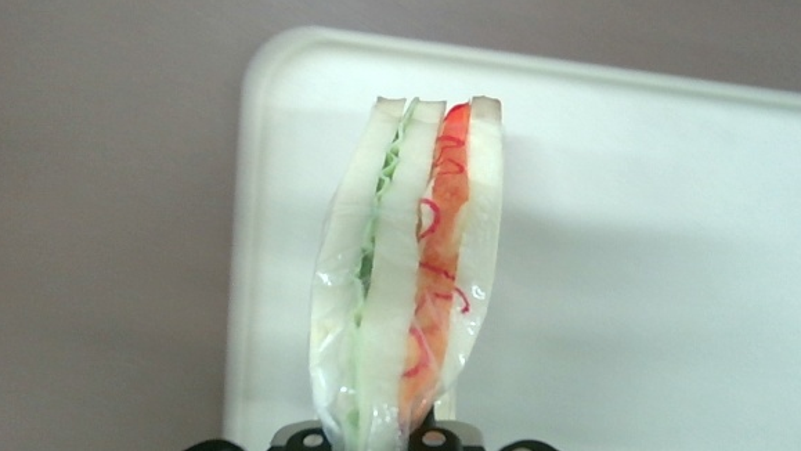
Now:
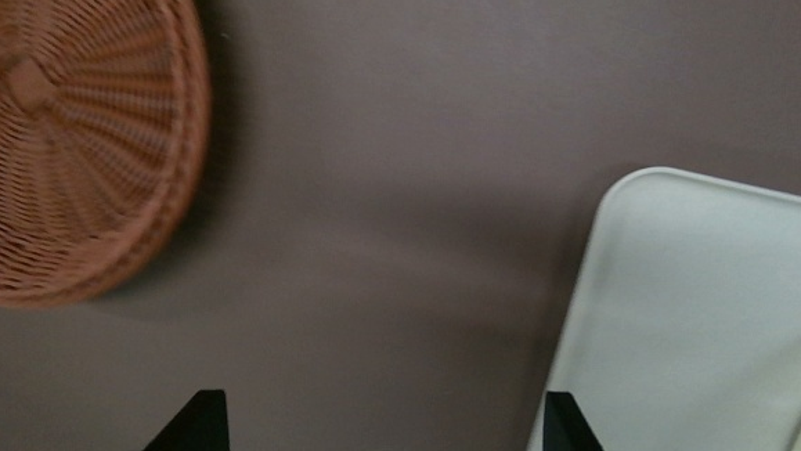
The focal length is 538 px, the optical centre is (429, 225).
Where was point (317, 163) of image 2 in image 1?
out of view
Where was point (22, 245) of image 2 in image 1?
out of view
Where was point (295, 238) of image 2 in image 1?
out of view
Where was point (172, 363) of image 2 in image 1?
out of view
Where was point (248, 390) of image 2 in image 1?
out of view
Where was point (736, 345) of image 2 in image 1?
hidden
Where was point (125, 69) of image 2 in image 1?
out of view
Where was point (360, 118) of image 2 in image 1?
out of view
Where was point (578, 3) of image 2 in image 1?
out of view
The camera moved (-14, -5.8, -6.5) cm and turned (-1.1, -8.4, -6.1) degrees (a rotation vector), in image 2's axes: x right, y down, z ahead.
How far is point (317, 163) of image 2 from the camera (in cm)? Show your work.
Match in image 1: out of view, so can't triangulate
Depth by eye ≈ 35.4 cm
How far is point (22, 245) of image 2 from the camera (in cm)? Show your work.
Match in image 1: out of view, so can't triangulate
Depth by eye ≈ 37.9 cm
